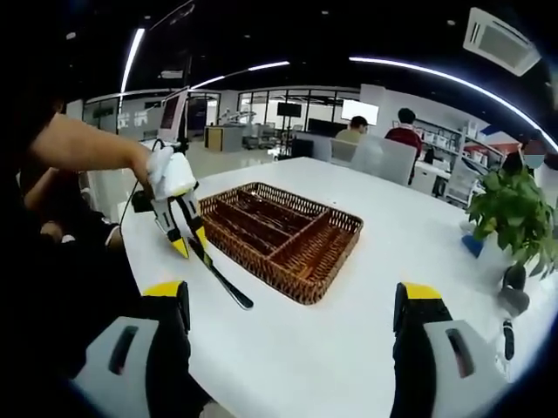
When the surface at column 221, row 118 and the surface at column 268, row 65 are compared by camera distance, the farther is the surface at column 221, row 118.
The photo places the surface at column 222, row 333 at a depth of 0.19 meters.
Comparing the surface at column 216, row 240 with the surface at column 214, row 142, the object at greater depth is the surface at column 214, row 142.
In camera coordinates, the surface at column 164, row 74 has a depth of 3.32 meters.
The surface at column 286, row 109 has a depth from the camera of 3.87 meters.
